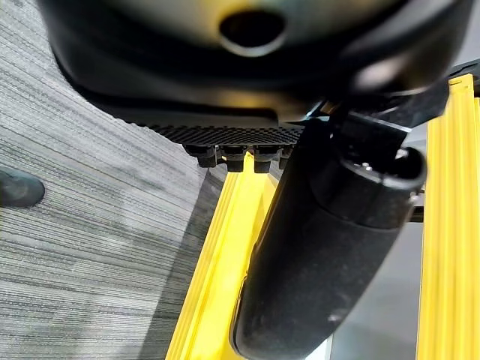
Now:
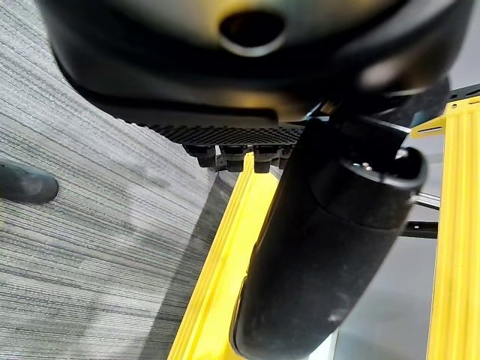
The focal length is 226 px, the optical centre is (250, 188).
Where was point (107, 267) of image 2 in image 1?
[100, 268]
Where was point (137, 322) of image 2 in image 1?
[134, 322]
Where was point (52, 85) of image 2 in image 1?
[32, 86]
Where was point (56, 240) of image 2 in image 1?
[46, 243]
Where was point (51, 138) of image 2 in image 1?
[33, 139]
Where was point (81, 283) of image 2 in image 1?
[74, 286]
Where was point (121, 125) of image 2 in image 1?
[106, 124]
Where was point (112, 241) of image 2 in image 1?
[104, 241]
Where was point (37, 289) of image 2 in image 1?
[29, 294]
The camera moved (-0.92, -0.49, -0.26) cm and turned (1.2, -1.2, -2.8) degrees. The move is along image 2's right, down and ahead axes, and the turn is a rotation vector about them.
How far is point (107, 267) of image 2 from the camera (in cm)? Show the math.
Same point in image 1: (100, 268)
Lens distortion: small
Without the rotation = (100, 268) rotated by (-1.2, 1.2, 2.8) degrees = (102, 265)
Shift in x = 102 - 107 = -5 px, too small to triangulate
Depth: about 49.3 cm
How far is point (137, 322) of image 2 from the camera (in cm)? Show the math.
Same point in image 1: (134, 322)
Lens distortion: small
Without the rotation = (134, 322) rotated by (-1.2, 1.2, 2.8) degrees = (132, 321)
Shift in x = 132 - 137 = -5 px, too small to triangulate
Depth: about 52.9 cm
